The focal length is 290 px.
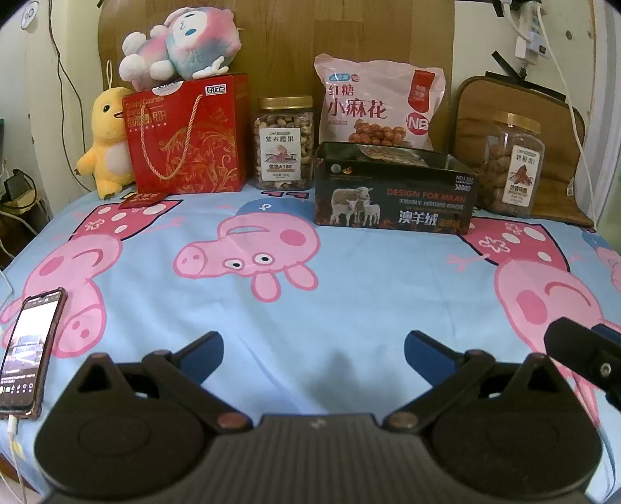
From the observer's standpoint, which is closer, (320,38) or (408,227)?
(408,227)

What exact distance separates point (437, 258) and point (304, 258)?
0.460ft

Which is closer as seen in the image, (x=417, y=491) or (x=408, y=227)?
(x=417, y=491)

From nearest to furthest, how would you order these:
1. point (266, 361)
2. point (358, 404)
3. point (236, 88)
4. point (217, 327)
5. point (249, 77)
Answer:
point (358, 404), point (266, 361), point (217, 327), point (236, 88), point (249, 77)

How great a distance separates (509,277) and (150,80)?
575 mm

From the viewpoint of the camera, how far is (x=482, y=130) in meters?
0.444

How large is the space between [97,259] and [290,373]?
0.918ft

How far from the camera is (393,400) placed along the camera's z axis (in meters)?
0.166

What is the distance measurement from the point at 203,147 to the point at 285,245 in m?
0.236

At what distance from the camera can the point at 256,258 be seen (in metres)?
0.286

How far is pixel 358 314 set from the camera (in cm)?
22.7

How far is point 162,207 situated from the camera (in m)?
0.391

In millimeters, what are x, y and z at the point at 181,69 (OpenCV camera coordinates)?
(-212, -307, 334)

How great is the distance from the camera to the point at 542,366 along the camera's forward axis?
6.8 cm

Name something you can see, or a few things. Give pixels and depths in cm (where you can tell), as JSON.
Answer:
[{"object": "black open box", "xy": [394, 190], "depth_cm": 30.9}, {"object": "yellow duck plush", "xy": [106, 141], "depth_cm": 37.9}, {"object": "red gift bag", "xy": [186, 135], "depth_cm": 38.1}, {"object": "pink snack bag", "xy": [378, 104], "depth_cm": 40.3}, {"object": "pink plush", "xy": [182, 35]}, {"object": "phone", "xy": [28, 344]}]

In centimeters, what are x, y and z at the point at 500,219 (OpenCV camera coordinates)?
(28.2, -7.3, 38.0)

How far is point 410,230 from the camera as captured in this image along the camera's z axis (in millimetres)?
335

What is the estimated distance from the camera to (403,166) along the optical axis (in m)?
0.293
